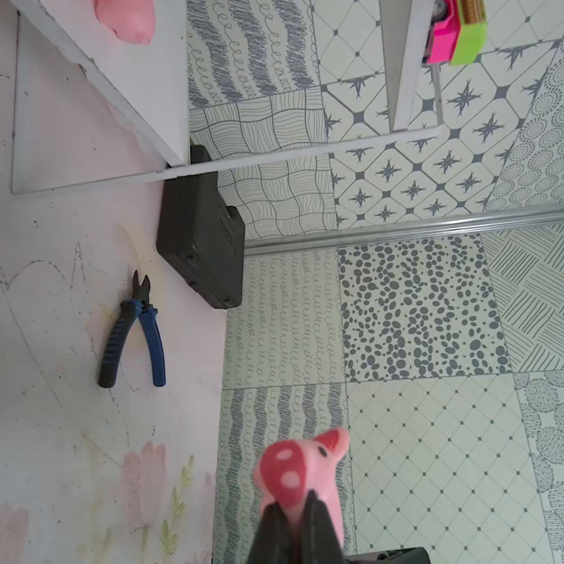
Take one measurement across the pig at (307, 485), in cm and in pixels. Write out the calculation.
True span ~ 2.3 cm
Endpoints: (255, 483), (337, 487)
Span in the image = sqrt((337 - 255)**2 + (487 - 483)**2) = 82 px
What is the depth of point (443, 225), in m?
0.882
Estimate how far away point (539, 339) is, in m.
0.769
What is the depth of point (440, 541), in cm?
68.7
